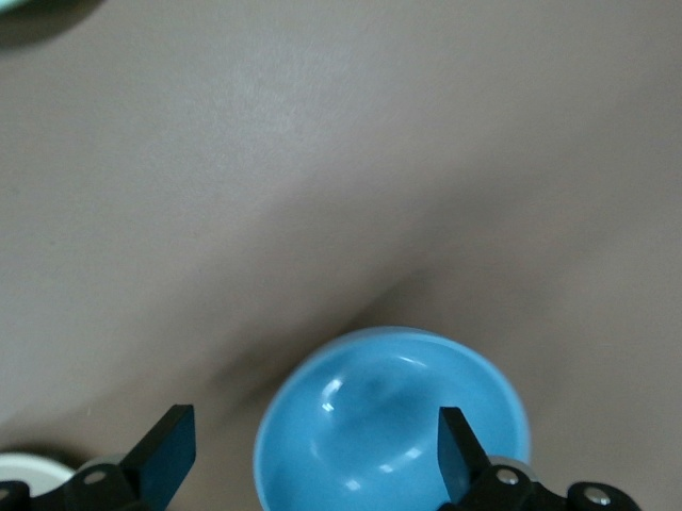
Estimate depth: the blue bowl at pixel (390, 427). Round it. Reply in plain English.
It's 25 centimetres away.
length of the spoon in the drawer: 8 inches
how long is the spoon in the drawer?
8 inches
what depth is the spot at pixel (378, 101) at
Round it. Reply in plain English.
It's 22 centimetres away.
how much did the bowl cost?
there's no way to tell the price from the photo.
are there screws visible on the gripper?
yes, you can see round metal screw heads on it.
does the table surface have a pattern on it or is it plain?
it looks plain, with no printed pattern.
